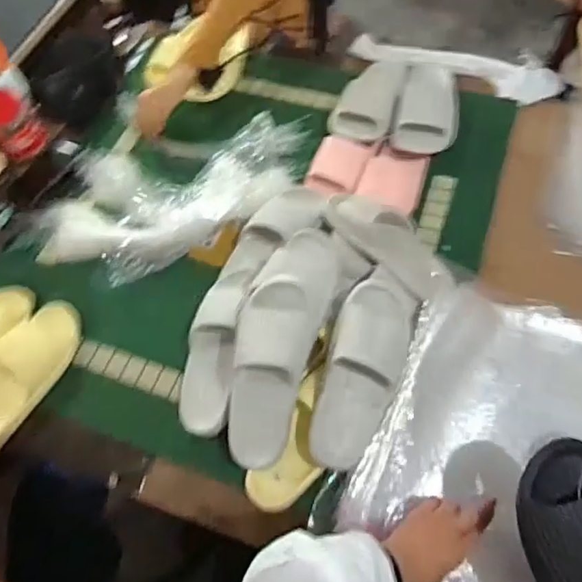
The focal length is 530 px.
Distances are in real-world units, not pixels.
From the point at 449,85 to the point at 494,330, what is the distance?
0.504 m

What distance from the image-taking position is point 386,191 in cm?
95.2

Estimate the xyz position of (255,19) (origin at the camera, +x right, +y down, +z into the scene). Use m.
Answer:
(-0.083, -0.642, 1.219)

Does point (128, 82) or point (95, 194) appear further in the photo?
point (128, 82)

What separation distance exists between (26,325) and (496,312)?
0.731m

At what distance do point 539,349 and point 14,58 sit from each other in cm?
116.0

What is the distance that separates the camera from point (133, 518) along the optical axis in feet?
3.621

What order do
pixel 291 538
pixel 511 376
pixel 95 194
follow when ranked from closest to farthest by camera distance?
1. pixel 291 538
2. pixel 511 376
3. pixel 95 194

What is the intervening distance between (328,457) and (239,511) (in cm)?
16.3

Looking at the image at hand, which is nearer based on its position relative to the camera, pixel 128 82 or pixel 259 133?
pixel 259 133

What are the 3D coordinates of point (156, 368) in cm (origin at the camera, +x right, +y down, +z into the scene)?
(-21.4, 12.1, 87.5)

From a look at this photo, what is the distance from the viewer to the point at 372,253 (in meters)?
0.822

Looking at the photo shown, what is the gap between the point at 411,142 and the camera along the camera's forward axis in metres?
0.949

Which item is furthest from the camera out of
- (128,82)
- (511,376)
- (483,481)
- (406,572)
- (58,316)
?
(128,82)

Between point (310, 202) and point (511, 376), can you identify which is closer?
point (511, 376)

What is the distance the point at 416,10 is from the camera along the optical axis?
6.720 feet

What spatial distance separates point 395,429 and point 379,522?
11.4cm

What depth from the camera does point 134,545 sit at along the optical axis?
1.104m

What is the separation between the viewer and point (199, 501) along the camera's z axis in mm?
786

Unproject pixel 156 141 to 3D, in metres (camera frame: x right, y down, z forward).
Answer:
(-0.274, -0.308, 1.086)

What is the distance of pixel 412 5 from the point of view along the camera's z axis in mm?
2038

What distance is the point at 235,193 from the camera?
94.2cm

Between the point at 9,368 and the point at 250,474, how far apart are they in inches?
15.92
